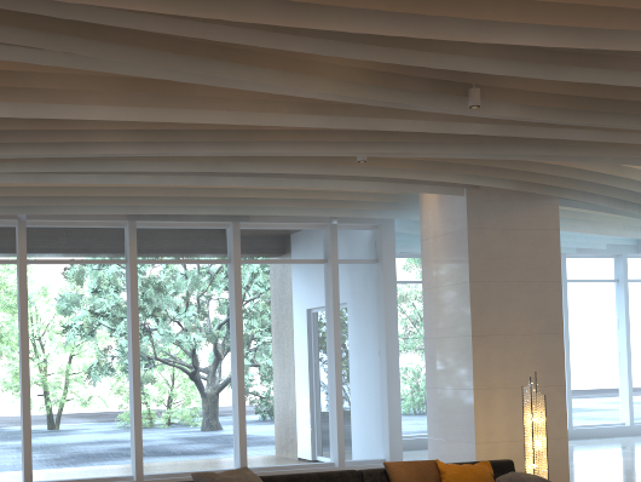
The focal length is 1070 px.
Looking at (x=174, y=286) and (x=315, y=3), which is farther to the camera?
(x=174, y=286)

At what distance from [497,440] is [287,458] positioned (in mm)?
3181

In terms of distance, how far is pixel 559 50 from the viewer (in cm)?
735

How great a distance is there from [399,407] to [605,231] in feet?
16.5

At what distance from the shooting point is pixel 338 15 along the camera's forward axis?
6.18 metres

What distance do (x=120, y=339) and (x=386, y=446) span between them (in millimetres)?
3950

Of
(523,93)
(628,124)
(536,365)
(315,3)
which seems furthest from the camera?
(536,365)

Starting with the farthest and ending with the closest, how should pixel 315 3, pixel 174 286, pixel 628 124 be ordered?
pixel 174 286
pixel 628 124
pixel 315 3

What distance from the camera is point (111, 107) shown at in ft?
26.7

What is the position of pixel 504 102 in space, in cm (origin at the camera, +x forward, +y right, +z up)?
(850, 143, 107)

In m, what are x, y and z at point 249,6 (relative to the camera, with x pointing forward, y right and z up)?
(5.96, -0.39, 1.27)

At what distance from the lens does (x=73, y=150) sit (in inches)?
367

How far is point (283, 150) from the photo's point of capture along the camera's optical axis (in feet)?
31.5

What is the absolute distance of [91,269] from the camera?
13.7 meters

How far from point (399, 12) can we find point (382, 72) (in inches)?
56.8

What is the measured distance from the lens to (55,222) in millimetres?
13503

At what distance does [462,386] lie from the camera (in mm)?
12655

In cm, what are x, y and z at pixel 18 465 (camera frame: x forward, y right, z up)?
(1306, -375, -278)

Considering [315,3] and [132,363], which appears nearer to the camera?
[315,3]

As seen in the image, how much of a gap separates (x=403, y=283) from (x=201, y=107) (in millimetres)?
11582

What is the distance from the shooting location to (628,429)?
20.5 meters

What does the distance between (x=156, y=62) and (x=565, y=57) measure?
2.76 meters
